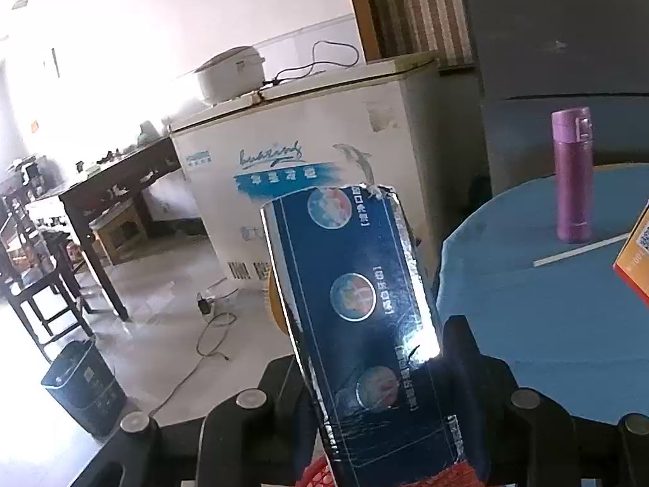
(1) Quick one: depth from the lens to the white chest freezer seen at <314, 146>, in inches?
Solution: Approximately 50 inches
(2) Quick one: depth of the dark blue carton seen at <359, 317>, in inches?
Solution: Approximately 4 inches
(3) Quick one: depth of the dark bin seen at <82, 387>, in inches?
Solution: Approximately 40 inches
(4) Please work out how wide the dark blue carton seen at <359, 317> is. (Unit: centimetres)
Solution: Approximately 4 centimetres
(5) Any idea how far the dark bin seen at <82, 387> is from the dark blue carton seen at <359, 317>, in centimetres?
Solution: Approximately 153 centimetres
